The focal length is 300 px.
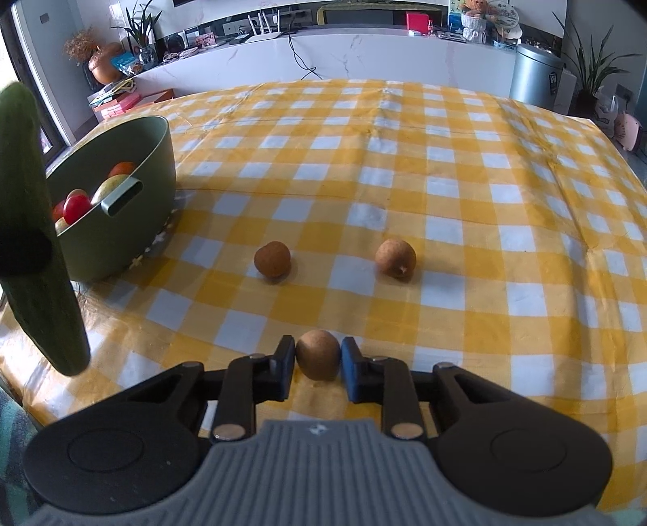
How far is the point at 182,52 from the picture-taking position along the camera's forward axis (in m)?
1.410

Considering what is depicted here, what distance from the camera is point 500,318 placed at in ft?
0.559

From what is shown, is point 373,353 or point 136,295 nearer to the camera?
point 373,353

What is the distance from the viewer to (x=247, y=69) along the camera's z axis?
4.693ft

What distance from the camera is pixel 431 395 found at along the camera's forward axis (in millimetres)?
89

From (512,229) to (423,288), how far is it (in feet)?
0.331

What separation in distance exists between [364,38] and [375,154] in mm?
1410

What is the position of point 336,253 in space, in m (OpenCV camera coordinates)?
(0.012, -0.014, 0.217)

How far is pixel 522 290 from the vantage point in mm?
177

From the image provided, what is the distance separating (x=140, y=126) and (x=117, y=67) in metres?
2.191

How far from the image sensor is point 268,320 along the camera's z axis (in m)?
0.192

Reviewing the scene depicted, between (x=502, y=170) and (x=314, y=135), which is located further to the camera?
(x=314, y=135)

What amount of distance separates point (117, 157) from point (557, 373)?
0.459m

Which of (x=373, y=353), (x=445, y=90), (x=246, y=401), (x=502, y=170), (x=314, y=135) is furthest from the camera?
(x=445, y=90)

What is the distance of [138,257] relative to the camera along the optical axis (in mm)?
239

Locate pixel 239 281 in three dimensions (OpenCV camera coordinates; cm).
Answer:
(-5.7, 0.6, 21.4)

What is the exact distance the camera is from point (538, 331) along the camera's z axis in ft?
0.512

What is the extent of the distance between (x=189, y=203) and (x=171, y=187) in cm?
3.2

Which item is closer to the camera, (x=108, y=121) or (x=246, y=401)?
(x=246, y=401)

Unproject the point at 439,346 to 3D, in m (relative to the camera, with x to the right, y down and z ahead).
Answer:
(0.072, 0.044, 0.168)

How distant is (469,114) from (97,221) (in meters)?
0.431

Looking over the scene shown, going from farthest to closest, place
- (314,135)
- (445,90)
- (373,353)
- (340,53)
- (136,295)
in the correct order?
(340,53), (445,90), (314,135), (136,295), (373,353)

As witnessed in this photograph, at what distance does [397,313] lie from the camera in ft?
0.610
